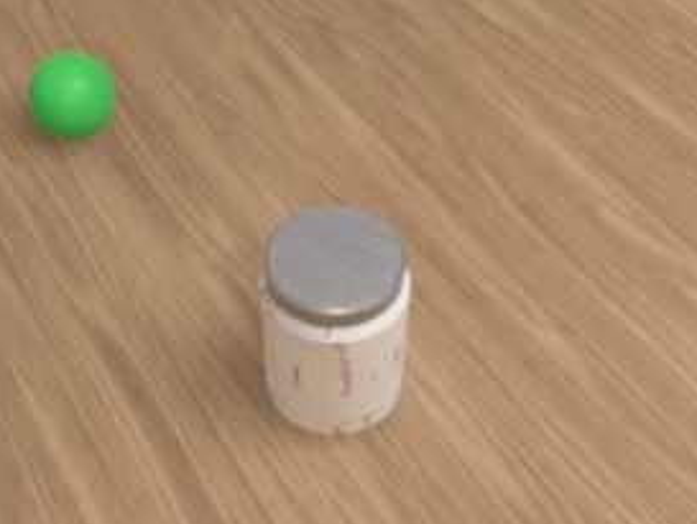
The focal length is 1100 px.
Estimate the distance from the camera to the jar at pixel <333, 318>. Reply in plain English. 503 mm.
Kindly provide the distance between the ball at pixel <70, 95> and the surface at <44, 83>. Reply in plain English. The distance is about 19 mm.
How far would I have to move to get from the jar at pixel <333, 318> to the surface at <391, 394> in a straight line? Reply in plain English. Around 90 mm, point to point.
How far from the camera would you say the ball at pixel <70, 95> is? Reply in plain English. 680 mm or so.
